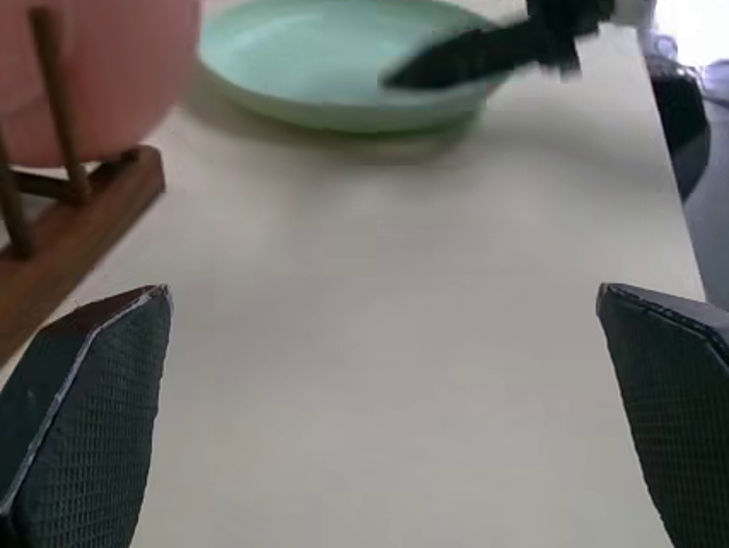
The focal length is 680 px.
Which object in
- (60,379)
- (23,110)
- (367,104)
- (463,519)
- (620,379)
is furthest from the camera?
(367,104)

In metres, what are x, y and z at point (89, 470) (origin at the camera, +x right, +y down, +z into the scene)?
(-0.029, 0.021, 0.070)

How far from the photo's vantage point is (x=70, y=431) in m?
0.07

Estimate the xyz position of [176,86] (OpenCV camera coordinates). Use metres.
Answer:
(-0.074, -0.074, 0.258)

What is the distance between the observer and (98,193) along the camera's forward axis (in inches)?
10.67

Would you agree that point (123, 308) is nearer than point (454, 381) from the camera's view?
Yes

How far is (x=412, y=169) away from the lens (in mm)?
334

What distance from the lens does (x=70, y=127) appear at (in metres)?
0.25

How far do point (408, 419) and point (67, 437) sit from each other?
157mm

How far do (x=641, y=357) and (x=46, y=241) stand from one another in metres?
0.22

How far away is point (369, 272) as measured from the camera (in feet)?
0.89

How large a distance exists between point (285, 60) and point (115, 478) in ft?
1.27

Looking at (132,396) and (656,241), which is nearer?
(132,396)

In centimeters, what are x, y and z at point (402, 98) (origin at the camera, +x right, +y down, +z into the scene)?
(2.1, -9.9, 37.7)

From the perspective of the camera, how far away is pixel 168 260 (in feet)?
0.89

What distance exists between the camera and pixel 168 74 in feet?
0.82

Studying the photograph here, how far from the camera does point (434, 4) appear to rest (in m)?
0.48

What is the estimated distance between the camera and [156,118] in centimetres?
26.7

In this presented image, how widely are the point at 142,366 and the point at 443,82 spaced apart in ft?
0.94

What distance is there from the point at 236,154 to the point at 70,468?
0.942ft

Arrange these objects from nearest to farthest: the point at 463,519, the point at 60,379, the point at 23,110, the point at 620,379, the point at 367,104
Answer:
the point at 60,379, the point at 620,379, the point at 463,519, the point at 23,110, the point at 367,104

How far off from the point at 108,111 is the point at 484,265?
0.16 m

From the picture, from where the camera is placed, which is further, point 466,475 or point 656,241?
point 656,241
